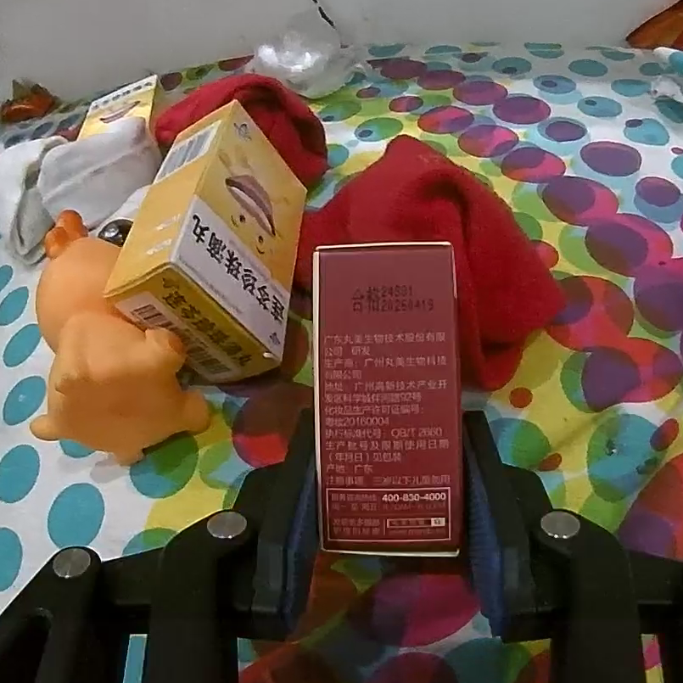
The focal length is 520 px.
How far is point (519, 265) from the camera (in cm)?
13.4
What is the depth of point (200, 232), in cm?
13.6
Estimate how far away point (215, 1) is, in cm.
32.7
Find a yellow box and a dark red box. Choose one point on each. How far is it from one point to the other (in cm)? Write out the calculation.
Yellow box: at (207, 258), depth: about 13.6 cm
Dark red box: at (386, 350), depth: about 9.8 cm
Difference across the image: about 5.3 cm
Depth difference = 13.6 - 9.8 = 3.8 cm
Total distance = sqrt(difference across the image^2 + depth difference^2) = sqrt(5.3^2 + 3.8^2) = 6.5 cm
